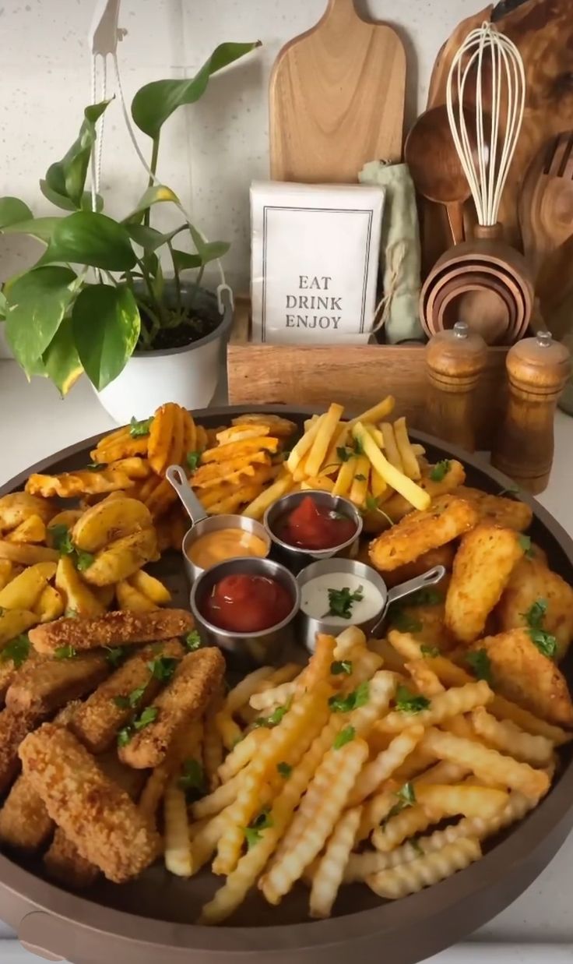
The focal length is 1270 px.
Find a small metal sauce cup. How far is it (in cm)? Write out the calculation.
Location: (364, 576)
Endpoints: (299, 614), (445, 570)
Apparent size = sqrt((445 - 299)^2 + (614 - 570)^2) = 152 px
Actual size: about 9.8 cm
Distance = focal length * actual size / apparent size = 1270 * 9.8 / 152 = 81.9 cm
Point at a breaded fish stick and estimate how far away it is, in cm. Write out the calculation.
Location: (110, 630)
Endpoints: (29, 638), (191, 621)
Apparent size = sqrt((191 - 29)^2 + (638 - 621)^2) = 163 px
Actual size: about 10.0 cm
Distance = focal length * actual size / apparent size = 1270 * 10.0 / 163 = 77.9 cm
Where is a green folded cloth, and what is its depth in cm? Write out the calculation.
Location: (397, 252)
Endpoints: (389, 163), (405, 340)
Apparent size = sqrt((405 - 389)^2 + (340 - 163)^2) = 178 px
Actual size: about 13.8 cm
Distance = focal length * actual size / apparent size = 1270 * 13.8 / 178 = 98.5 cm
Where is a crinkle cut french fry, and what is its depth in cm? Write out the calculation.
Location: (265, 764)
Endpoints: (212, 869), (323, 683)
Apparent size = sqrt((323 - 212)^2 + (869 - 683)^2) = 217 px
Actual size: about 11.9 cm
Distance = focal length * actual size / apparent size = 1270 * 11.9 / 217 = 69.6 cm
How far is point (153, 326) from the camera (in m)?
0.99
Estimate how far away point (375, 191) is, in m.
0.95
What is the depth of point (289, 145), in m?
0.98
